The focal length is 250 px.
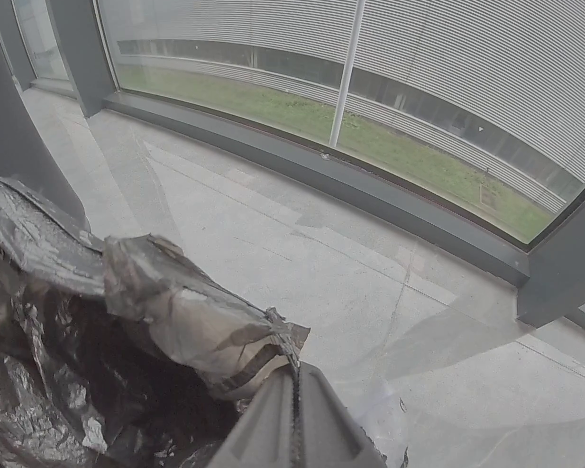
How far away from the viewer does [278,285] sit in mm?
401

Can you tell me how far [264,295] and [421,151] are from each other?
1.314 ft

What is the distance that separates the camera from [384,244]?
1.528 ft

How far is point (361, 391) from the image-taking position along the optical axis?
30.8 centimetres

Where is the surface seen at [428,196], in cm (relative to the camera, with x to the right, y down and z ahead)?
(29.0, -8.0, 48.7)

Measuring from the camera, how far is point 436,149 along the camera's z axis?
421 mm

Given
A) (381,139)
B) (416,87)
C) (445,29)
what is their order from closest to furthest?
(445,29)
(416,87)
(381,139)

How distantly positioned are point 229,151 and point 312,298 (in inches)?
16.59

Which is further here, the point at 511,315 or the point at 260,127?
the point at 260,127

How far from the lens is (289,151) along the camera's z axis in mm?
548

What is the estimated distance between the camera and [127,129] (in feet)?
2.183

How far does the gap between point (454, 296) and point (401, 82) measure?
39.9 centimetres

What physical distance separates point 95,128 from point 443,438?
1191 millimetres

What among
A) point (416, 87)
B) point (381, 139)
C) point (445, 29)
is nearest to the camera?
point (445, 29)

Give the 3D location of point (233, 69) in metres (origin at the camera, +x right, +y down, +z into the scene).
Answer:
(-0.139, -0.388, 0.513)

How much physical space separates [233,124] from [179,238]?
339 mm

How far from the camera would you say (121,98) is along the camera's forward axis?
2.347 feet

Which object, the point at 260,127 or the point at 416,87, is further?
the point at 260,127

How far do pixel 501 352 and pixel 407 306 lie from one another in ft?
0.697

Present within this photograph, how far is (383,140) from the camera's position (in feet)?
1.539

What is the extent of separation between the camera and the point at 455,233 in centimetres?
43.9

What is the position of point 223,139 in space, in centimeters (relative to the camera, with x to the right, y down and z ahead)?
(-17.0, -23.4, 58.2)

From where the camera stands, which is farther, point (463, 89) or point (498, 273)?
point (498, 273)
